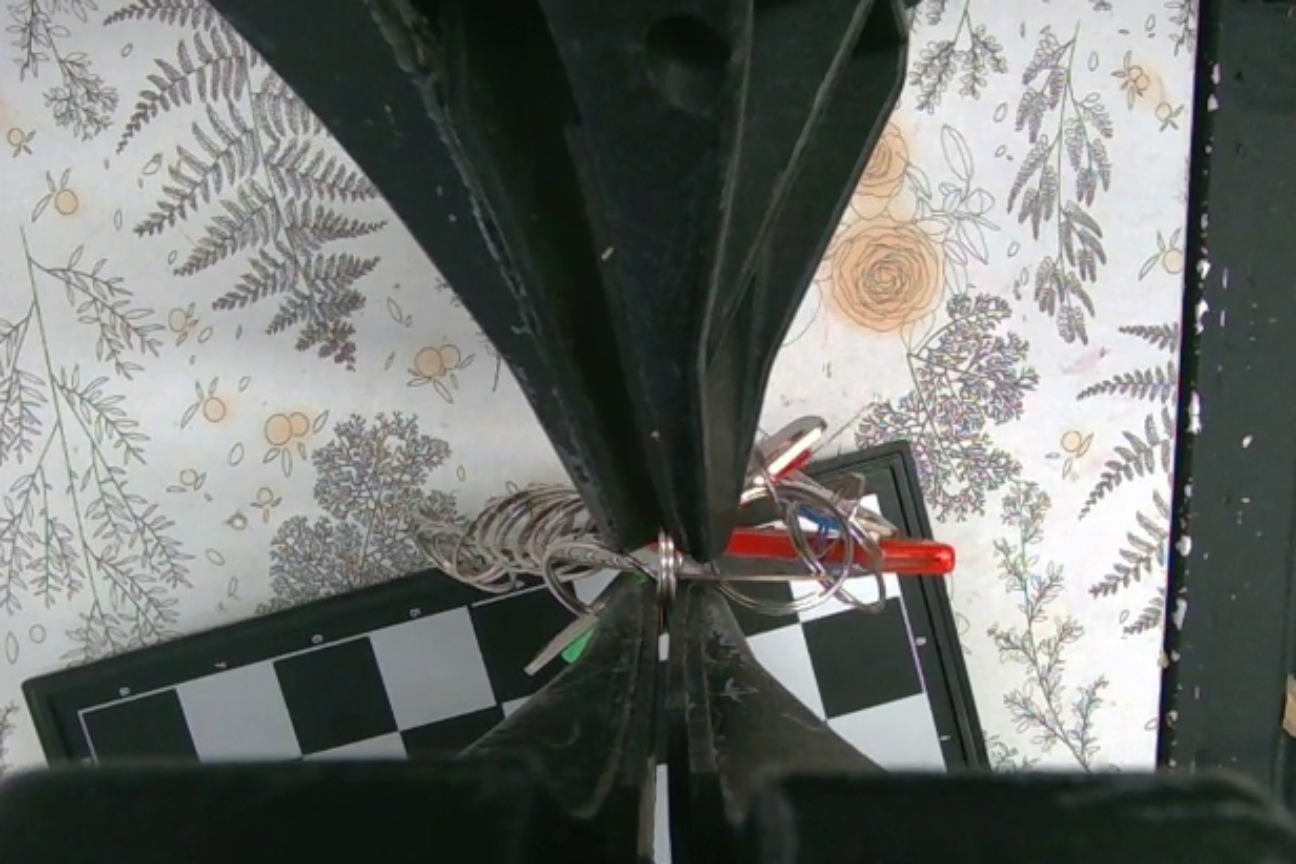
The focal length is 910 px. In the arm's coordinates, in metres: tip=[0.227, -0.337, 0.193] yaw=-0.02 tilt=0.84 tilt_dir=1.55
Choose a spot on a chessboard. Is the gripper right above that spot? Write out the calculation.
Chessboard: at (373, 673)
Going straight down, the gripper lands at: (683, 527)
Gap right in the image ≈ -0.106 m
Gap up in the image ≈ -0.050 m
Image right, in the arm's axes = (cos(yaw), sin(yaw)) = (cos(-0.02), sin(-0.02)) = (1.000, -0.020)
Image up, in the arm's axes = (-sin(yaw), cos(yaw)) = (0.020, 1.000)
Move = gap right × image right + gap up × image up = -0.106 × (1.000, -0.020) + (-0.050) × (0.020, 1.000) = (-0.107, -0.048) m
Target = tip + move = (0.227, -0.337) + (-0.107, -0.048) = (0.120, -0.385) m
Length of the move = √((-0.107)² + (-0.048)²) = 0.117 m
Lined up (within 0.02 m)? 0.117 ≥ 0.02, so no
